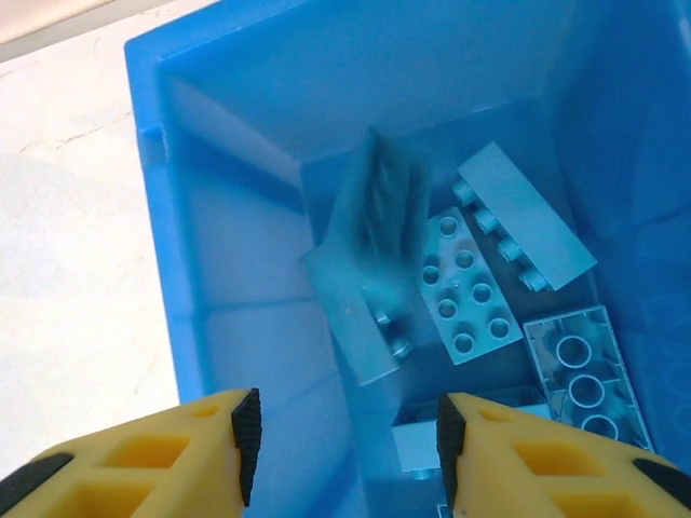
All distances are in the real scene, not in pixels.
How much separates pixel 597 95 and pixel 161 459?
159 mm

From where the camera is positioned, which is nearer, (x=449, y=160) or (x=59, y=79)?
(x=449, y=160)

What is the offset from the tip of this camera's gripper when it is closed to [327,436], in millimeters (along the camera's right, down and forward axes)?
(-8, 44, 90)

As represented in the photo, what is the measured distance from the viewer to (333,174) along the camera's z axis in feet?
0.733

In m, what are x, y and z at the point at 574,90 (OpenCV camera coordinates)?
(0.085, -0.062, 0.154)

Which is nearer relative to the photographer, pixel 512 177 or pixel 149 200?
pixel 149 200

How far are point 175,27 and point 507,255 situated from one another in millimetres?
144

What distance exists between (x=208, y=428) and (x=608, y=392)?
162 millimetres

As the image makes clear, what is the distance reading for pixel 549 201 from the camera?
195 mm

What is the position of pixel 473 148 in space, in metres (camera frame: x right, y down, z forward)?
(0.063, -0.054, 0.205)

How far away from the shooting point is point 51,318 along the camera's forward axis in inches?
10.87

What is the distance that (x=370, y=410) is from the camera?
0.698ft

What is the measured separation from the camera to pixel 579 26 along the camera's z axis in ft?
0.441

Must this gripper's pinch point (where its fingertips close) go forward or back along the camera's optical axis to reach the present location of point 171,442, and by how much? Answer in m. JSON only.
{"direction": "back", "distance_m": 0.023}

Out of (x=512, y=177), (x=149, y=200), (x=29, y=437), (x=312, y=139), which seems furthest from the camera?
(x=29, y=437)

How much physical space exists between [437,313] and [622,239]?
0.075 metres

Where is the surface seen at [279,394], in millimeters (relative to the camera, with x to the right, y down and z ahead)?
(-23, 49, 153)

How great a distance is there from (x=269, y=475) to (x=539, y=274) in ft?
0.410

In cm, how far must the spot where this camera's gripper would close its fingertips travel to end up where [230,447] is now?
2.9

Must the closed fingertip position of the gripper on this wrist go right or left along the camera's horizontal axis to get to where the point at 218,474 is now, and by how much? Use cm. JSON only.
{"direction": "left", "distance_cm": 2.1}

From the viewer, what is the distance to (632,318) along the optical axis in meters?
0.154

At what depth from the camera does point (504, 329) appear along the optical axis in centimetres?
18.0

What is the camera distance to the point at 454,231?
18.7 cm

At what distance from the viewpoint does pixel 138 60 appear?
129 millimetres

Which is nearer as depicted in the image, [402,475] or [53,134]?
[402,475]

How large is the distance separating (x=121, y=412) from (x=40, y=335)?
0.081 metres

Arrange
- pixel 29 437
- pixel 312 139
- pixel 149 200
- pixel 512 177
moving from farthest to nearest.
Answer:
pixel 29 437, pixel 312 139, pixel 512 177, pixel 149 200
